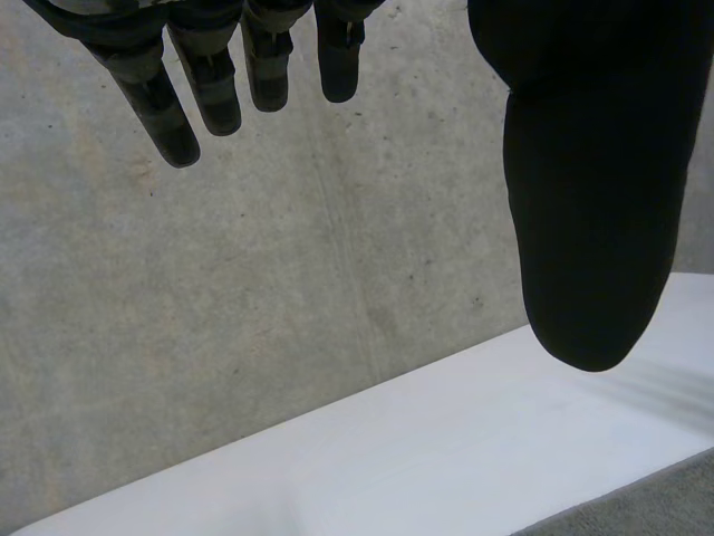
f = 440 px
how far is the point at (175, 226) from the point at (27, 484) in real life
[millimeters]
386

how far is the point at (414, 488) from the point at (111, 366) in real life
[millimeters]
427

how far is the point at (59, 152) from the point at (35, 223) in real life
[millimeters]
96

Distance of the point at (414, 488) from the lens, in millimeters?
460

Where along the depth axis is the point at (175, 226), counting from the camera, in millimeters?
606

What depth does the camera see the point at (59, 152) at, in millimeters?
556

